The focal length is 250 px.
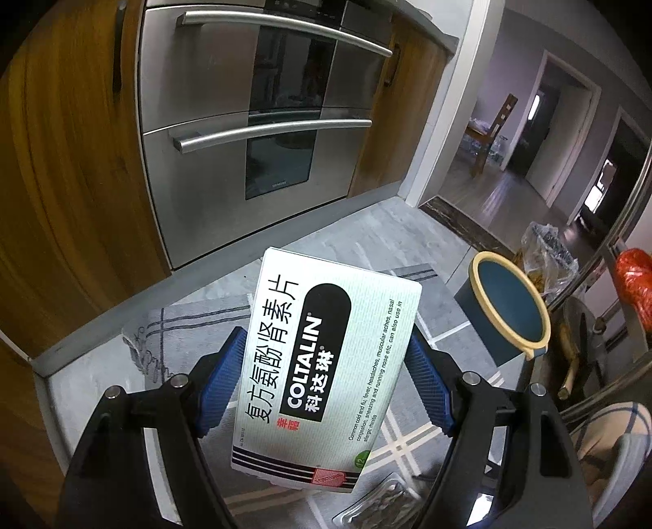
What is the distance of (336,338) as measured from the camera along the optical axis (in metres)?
0.102

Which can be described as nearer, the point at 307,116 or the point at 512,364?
the point at 307,116

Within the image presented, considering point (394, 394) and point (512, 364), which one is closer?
point (394, 394)

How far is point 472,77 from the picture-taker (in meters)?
0.658

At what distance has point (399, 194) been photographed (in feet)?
3.774

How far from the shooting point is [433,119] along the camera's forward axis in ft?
2.787

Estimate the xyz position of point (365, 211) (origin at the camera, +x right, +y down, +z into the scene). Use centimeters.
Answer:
(17.8, -22.7, 100.4)

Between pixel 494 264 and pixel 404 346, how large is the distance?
0.556 meters

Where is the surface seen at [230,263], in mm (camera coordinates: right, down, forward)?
(-246, -10, 642)

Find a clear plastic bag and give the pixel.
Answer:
[546,252]

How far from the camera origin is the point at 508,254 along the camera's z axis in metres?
1.054

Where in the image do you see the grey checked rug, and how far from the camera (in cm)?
[188,346], 28.0 cm

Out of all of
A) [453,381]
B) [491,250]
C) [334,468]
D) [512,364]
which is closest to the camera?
[453,381]

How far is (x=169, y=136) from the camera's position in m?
0.310

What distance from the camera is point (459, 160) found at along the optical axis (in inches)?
81.99

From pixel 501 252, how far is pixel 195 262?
4.323ft

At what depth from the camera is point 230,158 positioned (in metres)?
0.431

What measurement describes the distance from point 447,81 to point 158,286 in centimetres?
120.8

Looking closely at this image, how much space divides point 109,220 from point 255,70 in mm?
363
